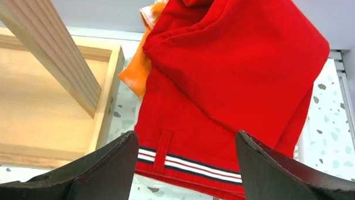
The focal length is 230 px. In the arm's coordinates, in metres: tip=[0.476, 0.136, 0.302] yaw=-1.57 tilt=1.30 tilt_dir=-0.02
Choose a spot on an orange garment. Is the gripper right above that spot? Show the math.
Orange garment: pixel (137, 73)
Spot straight below the gripper: (176, 169)
Offset right in the image ~ -0.058 m
Offset up in the image ~ 0.123 m
Image right, in the arm's axes = (cos(yaw), sin(yaw)) = (cos(-1.57), sin(-1.57)) = (0.001, -1.000)
Image up, in the arm's axes = (-sin(yaw), cos(yaw)) = (1.000, 0.001)
Move = offset right * image right + offset up * image up = -0.058 * (0.001, -1.000) + 0.123 * (1.000, 0.001) = (0.123, 0.058) m
Goal = tip + move = (0.476, 0.136) + (0.123, 0.058) = (0.599, 0.194) m
Distance to move = sqrt(0.123**2 + 0.058**2) = 0.136 m
Lined up (within 0.02 m)? 0.136 >= 0.02, so no
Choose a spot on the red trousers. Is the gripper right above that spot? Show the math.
Red trousers: pixel (230, 64)
Spot straight below the gripper: (176, 169)
Offset right in the image ~ 0.068 m
Offset up in the image ~ 0.140 m
Image right, in the arm's axes = (cos(yaw), sin(yaw)) = (cos(-1.57), sin(-1.57)) = (0.001, -1.000)
Image up, in the arm's axes = (-sin(yaw), cos(yaw)) = (1.000, 0.001)
Move = offset right * image right + offset up * image up = 0.068 * (0.001, -1.000) + 0.140 * (1.000, 0.001) = (0.140, -0.068) m
Goal = tip + move = (0.476, 0.136) + (0.140, -0.068) = (0.616, 0.068) m
Distance to move = sqrt(0.140**2 + (-0.068)**2) = 0.156 m
Lined up (within 0.02 m)? 0.156 >= 0.02, so no
